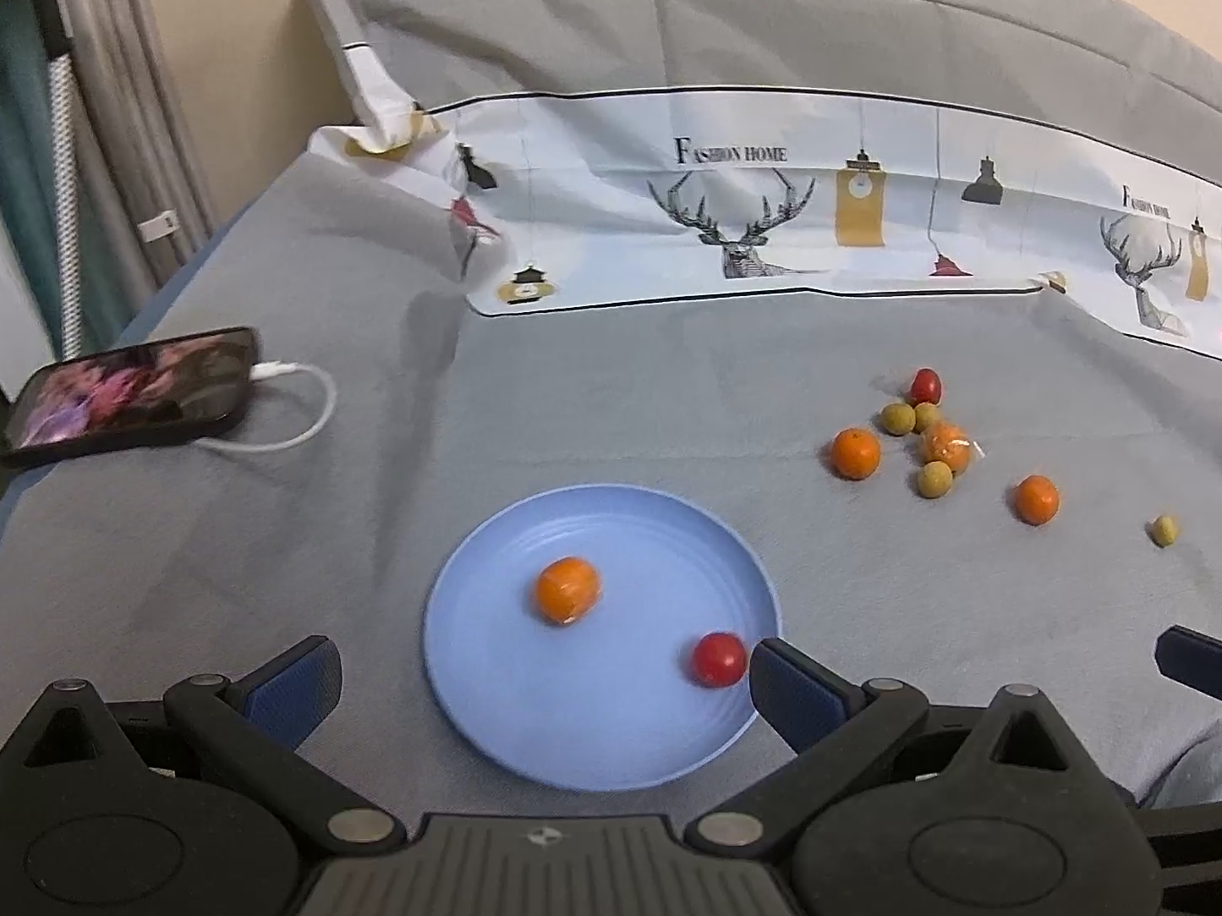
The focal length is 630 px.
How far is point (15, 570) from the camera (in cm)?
20.4
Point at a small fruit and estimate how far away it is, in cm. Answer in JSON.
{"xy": [1034, 496], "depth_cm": 37.3}
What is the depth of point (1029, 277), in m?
0.53
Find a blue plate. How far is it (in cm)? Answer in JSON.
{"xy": [589, 706], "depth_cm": 32.7}
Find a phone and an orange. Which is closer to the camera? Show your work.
Phone: at (179, 389), depth ≈ 27.6 cm
Orange: at (569, 584), depth ≈ 34.9 cm
Comparison: 27.6 < 34.9
Closer: phone
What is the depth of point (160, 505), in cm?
24.8
